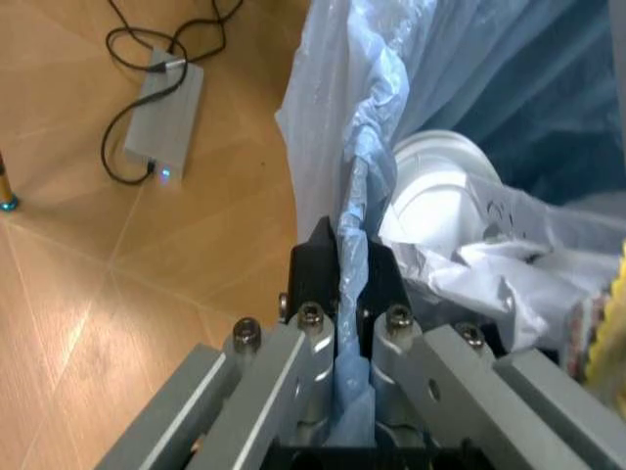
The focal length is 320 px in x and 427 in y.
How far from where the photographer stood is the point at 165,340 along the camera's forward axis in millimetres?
672

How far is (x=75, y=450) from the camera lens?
0.564 metres

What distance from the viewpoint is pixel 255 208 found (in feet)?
2.727

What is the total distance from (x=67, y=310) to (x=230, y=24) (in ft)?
2.334

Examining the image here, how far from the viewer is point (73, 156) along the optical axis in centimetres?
68.5

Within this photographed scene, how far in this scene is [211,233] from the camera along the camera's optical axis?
30.25 inches

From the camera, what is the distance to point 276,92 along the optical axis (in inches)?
37.37

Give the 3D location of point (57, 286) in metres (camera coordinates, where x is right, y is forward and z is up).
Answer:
(-0.498, 0.619, -0.073)

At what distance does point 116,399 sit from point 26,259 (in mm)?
268

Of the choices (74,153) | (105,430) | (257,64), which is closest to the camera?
(105,430)

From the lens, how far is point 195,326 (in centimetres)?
70.2

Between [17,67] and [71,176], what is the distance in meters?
0.218

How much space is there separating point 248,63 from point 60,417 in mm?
779

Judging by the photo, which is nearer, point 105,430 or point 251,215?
point 105,430

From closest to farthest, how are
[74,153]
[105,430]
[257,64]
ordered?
1. [105,430]
2. [74,153]
3. [257,64]

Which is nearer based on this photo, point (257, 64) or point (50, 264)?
point (50, 264)

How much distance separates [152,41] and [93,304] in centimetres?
51.6

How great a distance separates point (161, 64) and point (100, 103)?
0.512 feet

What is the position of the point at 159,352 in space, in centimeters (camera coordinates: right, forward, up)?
(-31.5, 66.1, -18.1)

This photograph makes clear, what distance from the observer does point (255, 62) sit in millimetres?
947

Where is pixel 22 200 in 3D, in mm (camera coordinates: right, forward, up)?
(-576, 631, 55)

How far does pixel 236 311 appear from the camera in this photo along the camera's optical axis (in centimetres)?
74.2
